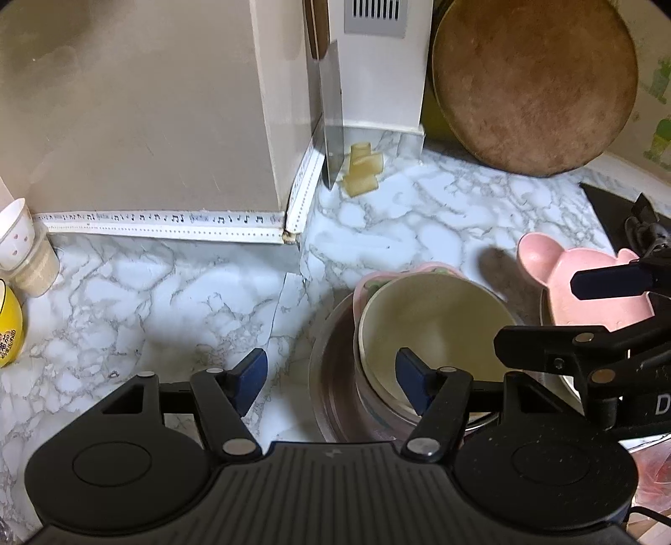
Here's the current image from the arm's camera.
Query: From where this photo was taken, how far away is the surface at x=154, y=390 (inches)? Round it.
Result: 3 inches
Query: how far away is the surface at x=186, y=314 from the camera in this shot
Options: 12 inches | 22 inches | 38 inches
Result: 12 inches
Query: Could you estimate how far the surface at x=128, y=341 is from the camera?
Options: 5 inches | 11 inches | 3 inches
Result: 11 inches
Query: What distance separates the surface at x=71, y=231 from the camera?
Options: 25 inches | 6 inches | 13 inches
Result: 13 inches
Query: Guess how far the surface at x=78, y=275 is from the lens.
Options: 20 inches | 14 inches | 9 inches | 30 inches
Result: 14 inches
